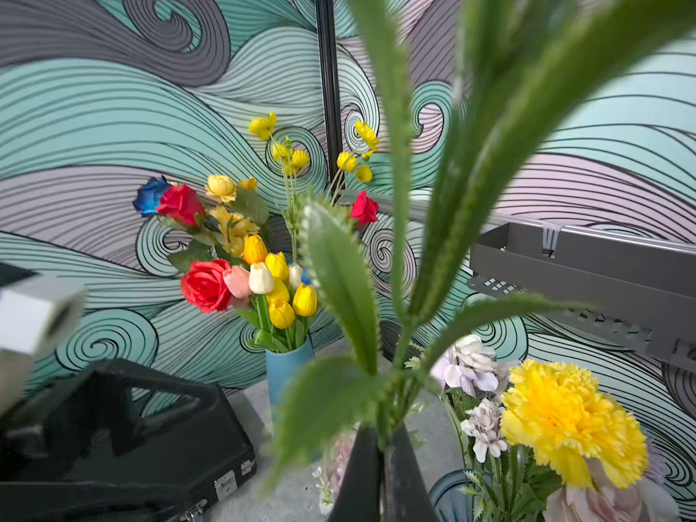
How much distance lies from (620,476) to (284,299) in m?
0.38

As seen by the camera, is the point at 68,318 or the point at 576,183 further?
the point at 576,183

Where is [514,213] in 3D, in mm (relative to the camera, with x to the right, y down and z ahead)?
(275, -73, 456)

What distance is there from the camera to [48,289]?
165 millimetres

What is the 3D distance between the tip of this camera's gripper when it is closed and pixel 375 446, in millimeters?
19

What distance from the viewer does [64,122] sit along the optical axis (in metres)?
0.49

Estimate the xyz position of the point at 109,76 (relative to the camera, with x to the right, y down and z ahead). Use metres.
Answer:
(-0.375, -0.273, 0.502)

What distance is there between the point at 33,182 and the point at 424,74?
64.6 centimetres

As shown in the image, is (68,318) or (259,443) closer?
(68,318)

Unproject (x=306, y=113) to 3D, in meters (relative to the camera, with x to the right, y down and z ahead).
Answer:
(-0.091, -0.320, 0.690)

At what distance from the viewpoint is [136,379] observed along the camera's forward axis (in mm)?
224

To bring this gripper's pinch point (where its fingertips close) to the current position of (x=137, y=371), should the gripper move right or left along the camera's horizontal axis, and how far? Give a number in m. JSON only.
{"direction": "left", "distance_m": 0.161}

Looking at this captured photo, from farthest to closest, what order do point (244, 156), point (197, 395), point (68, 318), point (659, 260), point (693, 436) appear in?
point (244, 156) → point (693, 436) → point (659, 260) → point (197, 395) → point (68, 318)

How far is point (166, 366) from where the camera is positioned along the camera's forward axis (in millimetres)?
655

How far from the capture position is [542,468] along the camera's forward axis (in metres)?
0.18

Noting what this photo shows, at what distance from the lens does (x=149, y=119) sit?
1.771ft

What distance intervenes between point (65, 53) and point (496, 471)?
0.73 meters

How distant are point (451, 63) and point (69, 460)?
61.1 cm

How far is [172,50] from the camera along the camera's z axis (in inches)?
20.97

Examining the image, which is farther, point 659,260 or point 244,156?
point 244,156

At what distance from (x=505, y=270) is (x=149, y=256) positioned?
0.62 m

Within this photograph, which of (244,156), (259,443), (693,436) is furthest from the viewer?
(244,156)

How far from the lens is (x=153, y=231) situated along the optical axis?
585 millimetres

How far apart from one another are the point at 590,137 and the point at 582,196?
7.2cm

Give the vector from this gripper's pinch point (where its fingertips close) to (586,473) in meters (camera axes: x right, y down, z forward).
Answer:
(0.117, 0.056, 0.050)

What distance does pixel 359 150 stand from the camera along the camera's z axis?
68.3cm

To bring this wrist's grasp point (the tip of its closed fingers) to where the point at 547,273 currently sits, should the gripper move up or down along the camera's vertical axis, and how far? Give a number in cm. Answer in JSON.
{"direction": "up", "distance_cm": 3.7}
